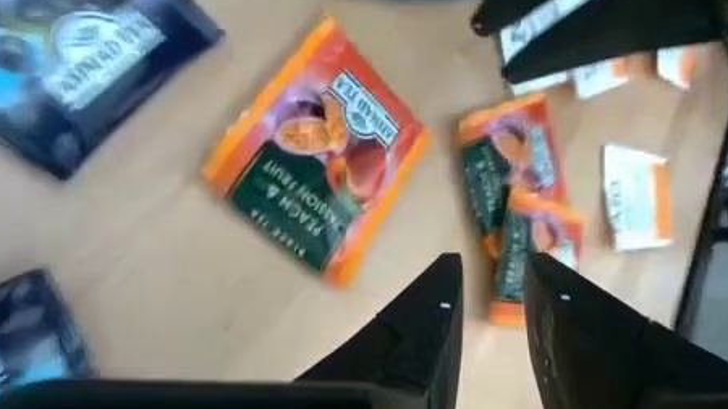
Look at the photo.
Question: In which direction and by how much should the end effector translate sideways to align with the dark sachet at x=55, y=25?
A. left 10.4 centimeters
B. right 10.4 centimeters
Answer: A. left 10.4 centimeters

Question: State the up/down offset of the dark sachet at x=55, y=25 from the gripper's pointing line in the gripper's own frame.
A. up 4.8 centimeters
B. down 4.8 centimeters
Answer: A. up 4.8 centimeters

Question: Can you confirm the jaws are lined up with the orange tea sachet at x=314, y=159 to within 2 centimeters?
A. Yes
B. No
Answer: B. No

Question: At what distance from the camera does the dark sachet at x=55, y=25 appear?
A. 25.5 centimeters
B. 97.0 centimeters
C. 49.8 centimeters
D. 13.1 centimeters
Answer: D. 13.1 centimeters

